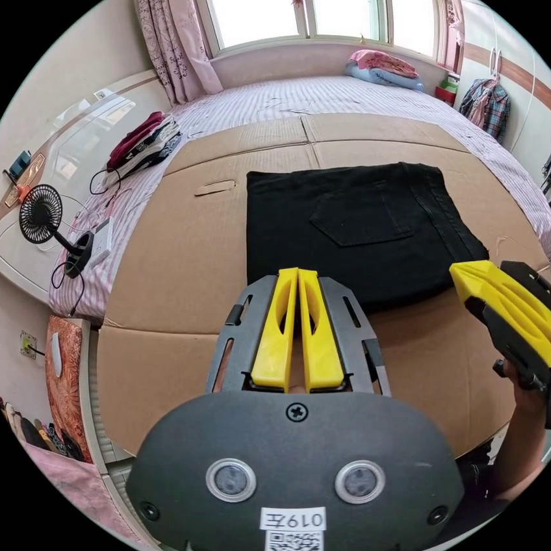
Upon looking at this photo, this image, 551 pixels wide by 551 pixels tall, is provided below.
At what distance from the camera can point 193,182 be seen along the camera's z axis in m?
0.485

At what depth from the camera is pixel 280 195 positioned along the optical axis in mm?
338

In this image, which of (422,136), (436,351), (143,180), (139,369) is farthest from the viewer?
(143,180)

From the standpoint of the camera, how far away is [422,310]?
22.5 cm

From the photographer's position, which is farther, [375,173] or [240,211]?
[240,211]

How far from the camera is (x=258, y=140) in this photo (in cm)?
53.5

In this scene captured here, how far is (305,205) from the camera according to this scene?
0.315m

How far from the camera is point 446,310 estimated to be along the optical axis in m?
0.213

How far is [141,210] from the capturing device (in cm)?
50.4

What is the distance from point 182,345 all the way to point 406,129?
3.209 feet

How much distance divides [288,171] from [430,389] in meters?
0.533

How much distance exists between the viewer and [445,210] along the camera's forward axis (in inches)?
9.07

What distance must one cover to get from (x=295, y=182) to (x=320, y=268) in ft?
0.671

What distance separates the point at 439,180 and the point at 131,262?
2.454 ft

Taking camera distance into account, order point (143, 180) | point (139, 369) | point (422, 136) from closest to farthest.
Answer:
point (139, 369), point (422, 136), point (143, 180)

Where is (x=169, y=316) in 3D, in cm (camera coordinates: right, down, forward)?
(-19.9, 7.6, 30.8)

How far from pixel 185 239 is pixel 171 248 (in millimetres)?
40

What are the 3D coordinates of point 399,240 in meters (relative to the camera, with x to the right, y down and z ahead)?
(0.189, -0.054, 0.238)

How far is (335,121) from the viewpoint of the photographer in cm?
53.3

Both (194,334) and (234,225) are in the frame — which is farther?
(234,225)

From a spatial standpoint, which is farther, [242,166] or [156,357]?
[242,166]

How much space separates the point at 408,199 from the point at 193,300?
431 mm

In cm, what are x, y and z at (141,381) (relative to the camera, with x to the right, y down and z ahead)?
(-25.5, 19.9, 26.1)
